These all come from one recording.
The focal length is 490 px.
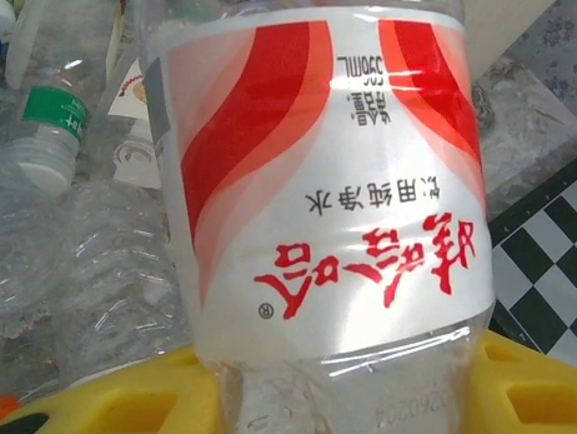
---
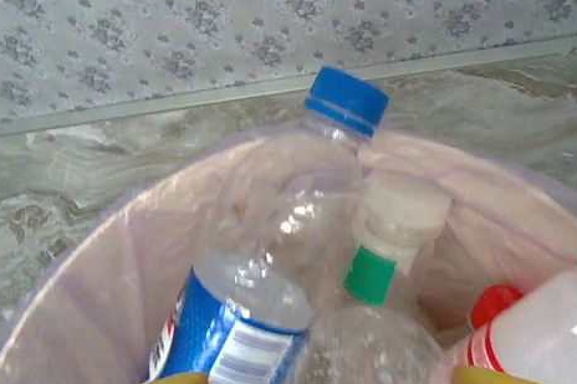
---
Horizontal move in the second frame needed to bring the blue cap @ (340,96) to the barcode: left.
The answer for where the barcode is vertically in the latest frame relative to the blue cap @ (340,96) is down.
